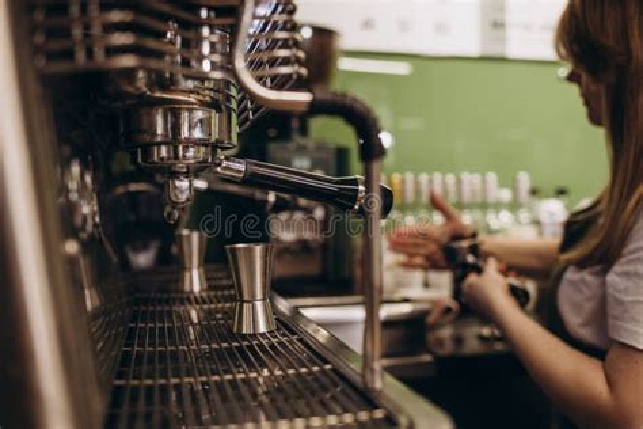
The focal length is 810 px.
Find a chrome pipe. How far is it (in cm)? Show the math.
Position in the image: (373, 278)
Edges: (373, 159), (373, 390)
Size in the image = 390 - 159 = 231 px
Physical size ≈ 18.5 cm
Distance = focal length · physical size / size in the image = 810 · 18.5 / 231 = 64.9 cm
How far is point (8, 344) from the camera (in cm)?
58.1
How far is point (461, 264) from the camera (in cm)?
109.6
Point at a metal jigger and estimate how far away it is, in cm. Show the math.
Position in the image: (251, 287)
Edges: (248, 245), (254, 333)
Size in the image = √((254 - 248)² + (333 - 245)²) = 88 px
Physical size ≈ 8.4 cm
Distance = focal length · physical size / size in the image = 810 · 8.4 / 88 = 77.3 cm
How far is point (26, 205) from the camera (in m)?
0.583
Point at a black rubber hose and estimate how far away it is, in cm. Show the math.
Position in the image: (353, 118)
Edges: (314, 90), (385, 152)
Size in the image = √((385 - 314)² + (152 - 90)²) = 94 px
Physical size ≈ 7.6 cm
Distance = focal length · physical size / size in the image = 810 · 7.6 / 94 = 65.5 cm
